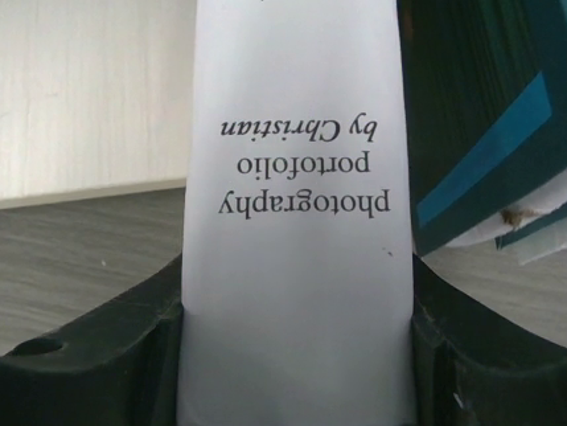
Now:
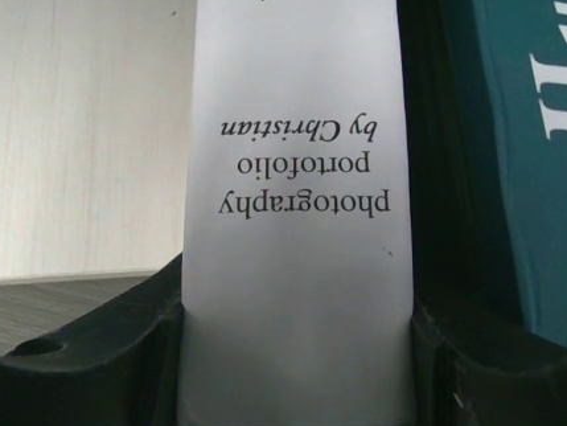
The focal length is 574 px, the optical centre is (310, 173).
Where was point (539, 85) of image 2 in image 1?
out of view
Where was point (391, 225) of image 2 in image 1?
moved
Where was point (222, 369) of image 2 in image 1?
moved
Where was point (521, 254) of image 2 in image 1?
out of view
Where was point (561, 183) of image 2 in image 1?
out of view
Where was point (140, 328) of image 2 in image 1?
on the gripper
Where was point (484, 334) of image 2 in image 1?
on the gripper
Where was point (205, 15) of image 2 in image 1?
moved
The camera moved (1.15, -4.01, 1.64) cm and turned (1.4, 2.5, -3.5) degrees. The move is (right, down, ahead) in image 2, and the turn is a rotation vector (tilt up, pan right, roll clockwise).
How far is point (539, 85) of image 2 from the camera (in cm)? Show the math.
Match in image 1: out of view, so can't triangulate
Depth by eye ≈ 10.6 cm
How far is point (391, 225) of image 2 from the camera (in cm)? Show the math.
Match in image 1: it moved, so can't triangulate
Depth by eye ≈ 9.6 cm
